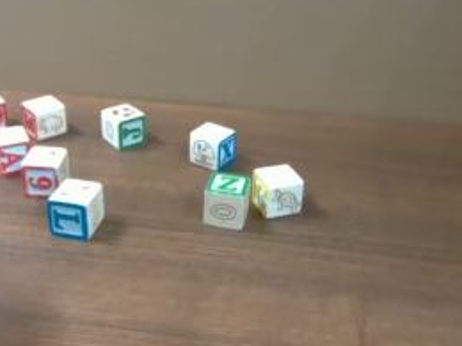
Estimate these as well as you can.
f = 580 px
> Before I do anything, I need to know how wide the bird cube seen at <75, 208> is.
0.039 m
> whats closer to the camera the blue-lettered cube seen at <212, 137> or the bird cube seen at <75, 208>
the bird cube
